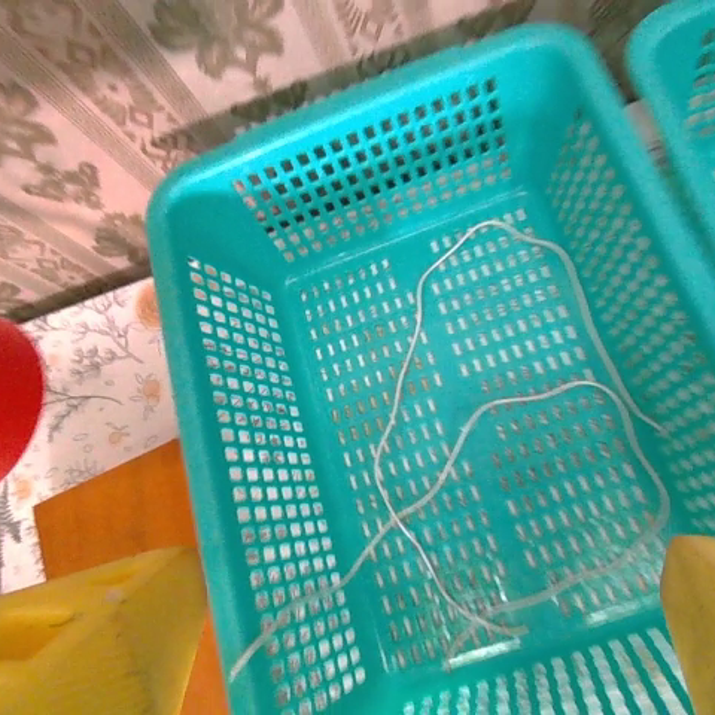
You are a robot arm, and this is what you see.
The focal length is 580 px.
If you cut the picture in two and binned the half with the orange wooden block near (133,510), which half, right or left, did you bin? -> left
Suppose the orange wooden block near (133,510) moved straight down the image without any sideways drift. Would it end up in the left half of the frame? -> yes
